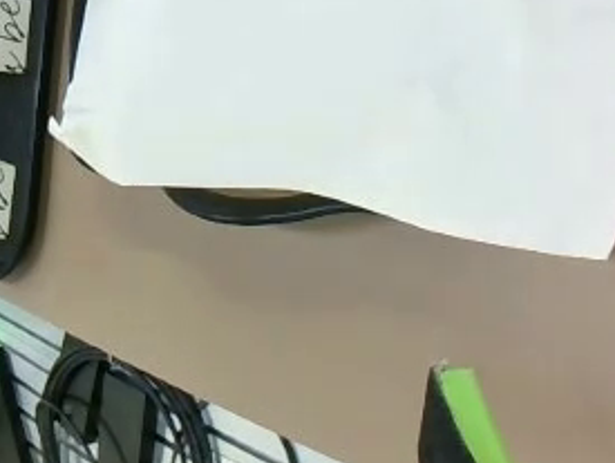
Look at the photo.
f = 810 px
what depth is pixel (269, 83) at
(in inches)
14.0 in
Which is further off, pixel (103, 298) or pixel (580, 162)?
pixel (103, 298)
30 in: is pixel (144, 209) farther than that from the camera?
no
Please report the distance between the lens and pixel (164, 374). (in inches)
16.7 in
